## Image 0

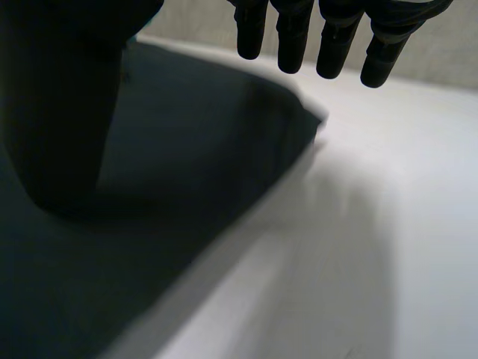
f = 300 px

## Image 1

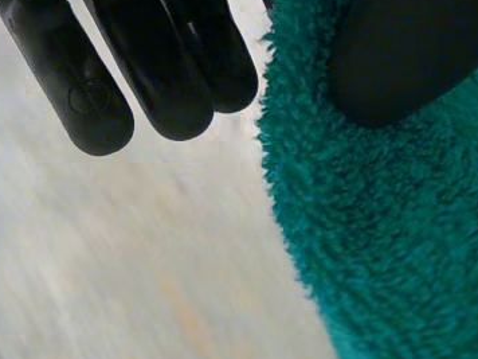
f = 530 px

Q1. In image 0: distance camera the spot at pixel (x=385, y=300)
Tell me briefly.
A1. Roughly 14.0 cm.

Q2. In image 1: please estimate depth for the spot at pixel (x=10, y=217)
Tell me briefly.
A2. 66.2 cm or so.

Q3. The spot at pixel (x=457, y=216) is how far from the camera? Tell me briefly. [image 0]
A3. About 19.7 cm.

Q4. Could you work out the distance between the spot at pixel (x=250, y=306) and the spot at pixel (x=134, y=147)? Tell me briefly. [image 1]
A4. 25.0 cm or so.

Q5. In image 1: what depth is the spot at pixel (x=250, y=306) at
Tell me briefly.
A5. Its depth is about 54.4 cm.

